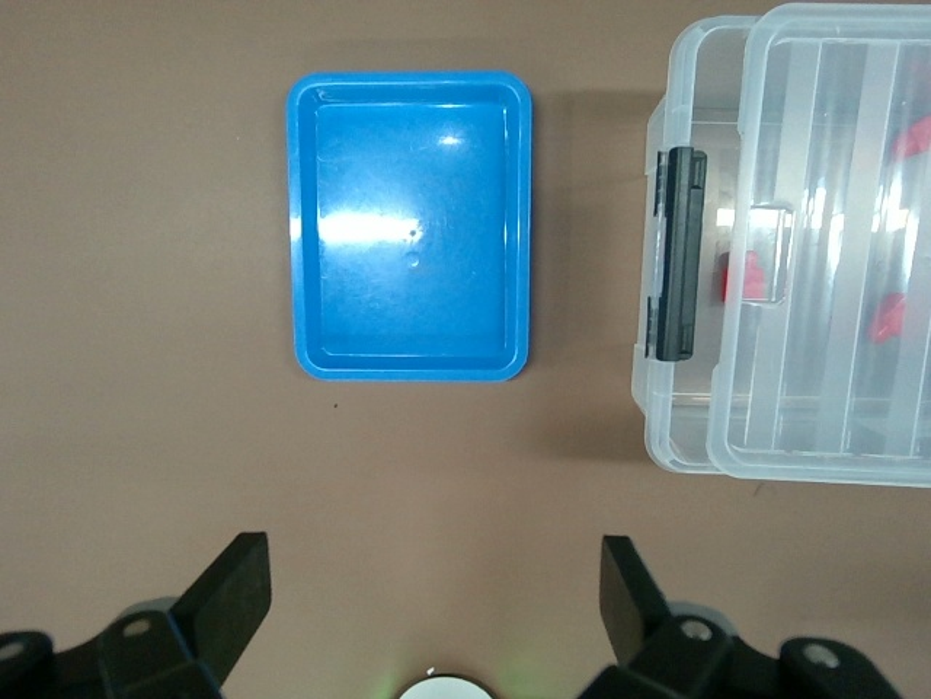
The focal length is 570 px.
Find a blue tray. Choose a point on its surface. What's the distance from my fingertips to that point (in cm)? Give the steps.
Where the fingertips would meet: pixel (434, 569), depth: about 16.4 cm
Blue tray: pixel (409, 163), depth: about 63.4 cm
Forward = object depth - fingertip depth = 63.4 - 16.4 = 47.0 cm
Right of the fingertips: about -5.8 cm
Down from the fingertips: about -27.8 cm
Distance = sqrt(forward^2 + right^2 + down^2) = sqrt(47.0^2 + (-5.8)^2 + (-27.8)^2) = 54.9 cm
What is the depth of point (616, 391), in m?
0.666
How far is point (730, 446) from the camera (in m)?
0.486
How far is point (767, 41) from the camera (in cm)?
44.6
